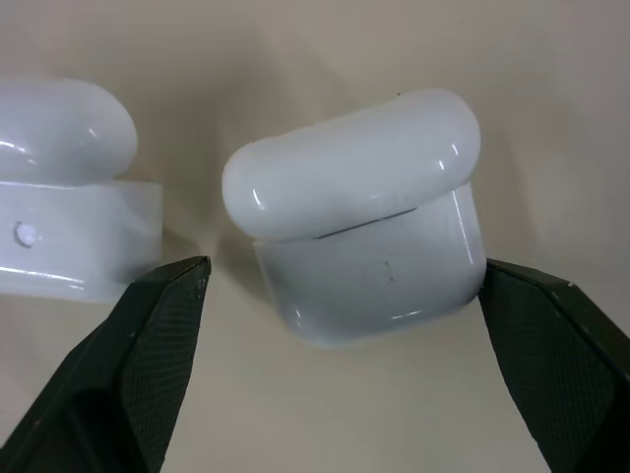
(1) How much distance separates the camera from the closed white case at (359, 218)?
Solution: 3.2 inches
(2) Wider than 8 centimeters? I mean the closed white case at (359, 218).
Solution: no
